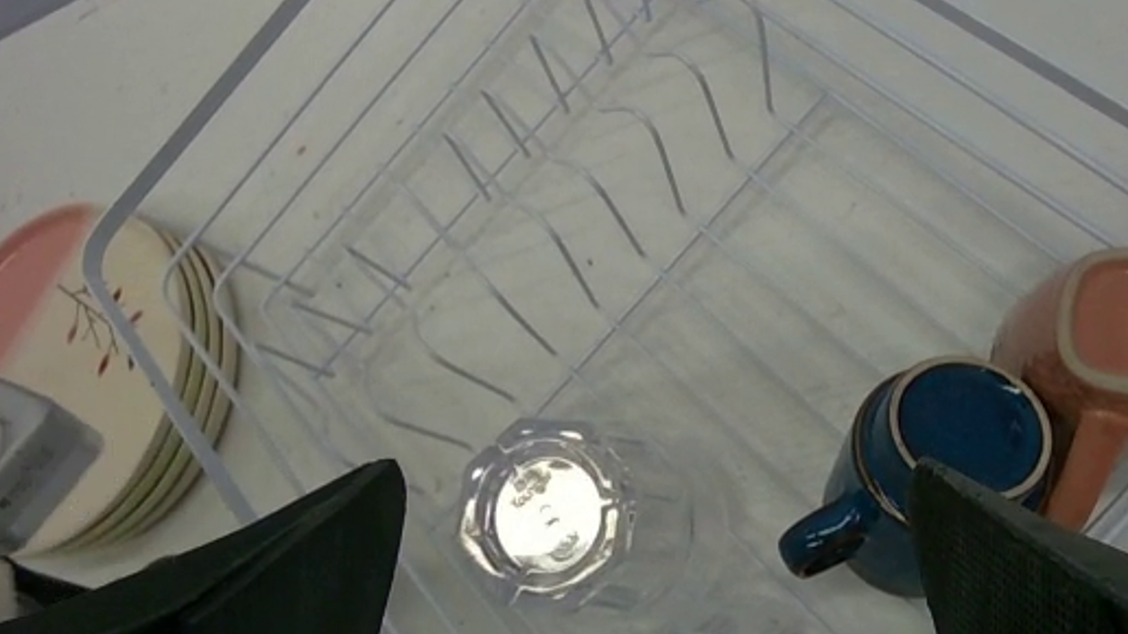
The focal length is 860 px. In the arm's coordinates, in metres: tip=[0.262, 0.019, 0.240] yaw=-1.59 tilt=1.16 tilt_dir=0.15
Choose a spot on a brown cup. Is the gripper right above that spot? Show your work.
Brown cup: pixel (1115, 337)
Going straight down, the gripper lands at: (818, 510)
Error right in the picture ≈ 0.091 m
Error up in the picture ≈ 0.043 m
Picture right, in the arm's axes = (cos(yaw), sin(yaw)) = (cos(-1.59), sin(-1.59)) = (-0.019, -1.000)
Picture up, in the arm's axes = (-sin(yaw), cos(yaw)) = (1.000, -0.019)
Move = error right × picture right + error up × picture up = 0.091 × (-0.019, -1.000) + 0.043 × (1.000, -0.019) = (0.041, -0.092) m
New position = tip + move = (0.262, 0.019) + (0.041, -0.092) = (0.303, -0.073) m
Length of the move = √(0.041² + (-0.092)²) = 0.101 m
Lined up (within 0.02 m)? 0.101 ≥ 0.02, so no
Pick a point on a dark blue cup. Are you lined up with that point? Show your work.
Dark blue cup: pixel (967, 414)
Going straight down, the gripper lands at: (818, 510)
Error right in the picture ≈ 0.050 m
Error up in the picture ≈ 0.026 m
Picture right, in the arm's axes = (cos(yaw), sin(yaw)) = (cos(-1.59), sin(-1.59)) = (-0.019, -1.000)
Picture up, in the arm's axes = (-sin(yaw), cos(yaw)) = (1.000, -0.019)
Move = error right × picture right + error up × picture up = 0.050 × (-0.019, -1.000) + 0.026 × (1.000, -0.019) = (0.025, -0.050) m
New position = tip + move = (0.262, 0.019) + (0.025, -0.050) = (0.287, -0.031) m
Length of the move = √(0.025² + (-0.050)²) = 0.056 m
Lined up (within 0.02 m)? 0.056 ≥ 0.02, so no
